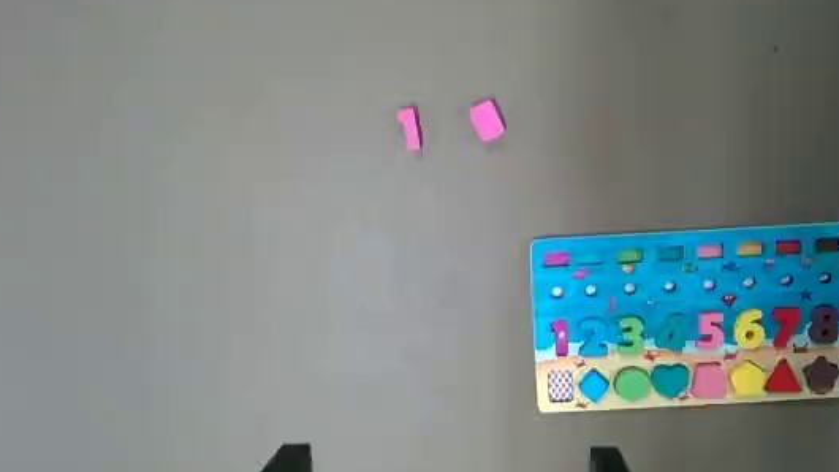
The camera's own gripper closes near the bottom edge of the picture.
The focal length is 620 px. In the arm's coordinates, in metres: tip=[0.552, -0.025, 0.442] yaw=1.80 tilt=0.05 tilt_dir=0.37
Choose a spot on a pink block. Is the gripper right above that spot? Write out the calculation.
Pink block: pixel (485, 114)
Where the gripper would land: (481, 237)
Error right in the picture ≈ 0.005 m
Error up in the picture ≈ 0.114 m
Picture right, in the arm's axes = (cos(yaw), sin(yaw)) = (cos(1.80), sin(1.80)) = (-0.227, 0.974)
Picture up, in the arm's axes = (-sin(yaw), cos(yaw)) = (-0.974, -0.227)
Move = error right × picture right + error up × picture up = 0.005 × (-0.227, 0.974) + 0.114 × (-0.974, -0.227) = (-0.112, -0.021) m
Target = tip + move = (0.552, -0.025) + (-0.112, -0.021) = (0.440, -0.046) m
Length of the move = √((-0.112)² + (-0.021)²) = 0.114 m
Lined up (within 0.02 m)? 0.114 ≥ 0.02, so no
